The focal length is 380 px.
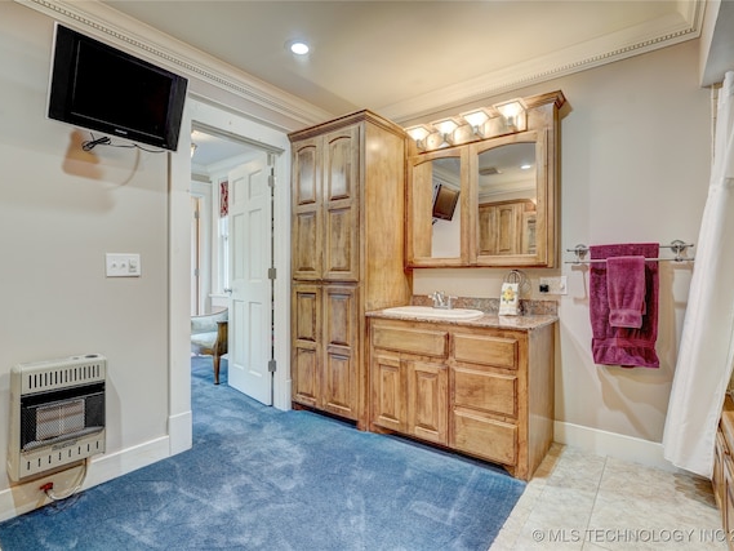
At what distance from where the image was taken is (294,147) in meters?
3.16

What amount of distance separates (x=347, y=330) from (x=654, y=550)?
1.93 metres

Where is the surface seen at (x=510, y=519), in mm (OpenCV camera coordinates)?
(651, 1113, 1780)

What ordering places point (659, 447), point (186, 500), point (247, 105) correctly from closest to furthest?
point (186, 500)
point (659, 447)
point (247, 105)

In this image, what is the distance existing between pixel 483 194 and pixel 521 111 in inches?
22.6

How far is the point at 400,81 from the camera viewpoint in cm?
289

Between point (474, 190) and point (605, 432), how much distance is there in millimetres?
1778

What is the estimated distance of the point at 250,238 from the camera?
11.4ft

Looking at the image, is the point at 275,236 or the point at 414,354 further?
the point at 275,236

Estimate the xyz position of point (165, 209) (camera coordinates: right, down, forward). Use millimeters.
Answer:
(-1227, -400, 2300)

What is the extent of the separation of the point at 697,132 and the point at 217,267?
5014 mm

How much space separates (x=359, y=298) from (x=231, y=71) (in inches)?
72.1

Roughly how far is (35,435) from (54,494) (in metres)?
0.38

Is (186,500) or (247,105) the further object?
(247,105)

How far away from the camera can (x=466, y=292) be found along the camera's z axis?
296 centimetres

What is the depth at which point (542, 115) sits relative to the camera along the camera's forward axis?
2.54 metres

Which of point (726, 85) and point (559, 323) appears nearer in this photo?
point (726, 85)

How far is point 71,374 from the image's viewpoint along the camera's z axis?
5.94 ft

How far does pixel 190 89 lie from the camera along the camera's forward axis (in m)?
2.47

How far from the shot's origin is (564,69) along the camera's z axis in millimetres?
2564

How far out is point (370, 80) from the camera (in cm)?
287

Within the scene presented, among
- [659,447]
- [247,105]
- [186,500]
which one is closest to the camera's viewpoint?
[186,500]

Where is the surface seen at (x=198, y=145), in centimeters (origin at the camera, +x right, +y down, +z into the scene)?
(-189, -145, 422)
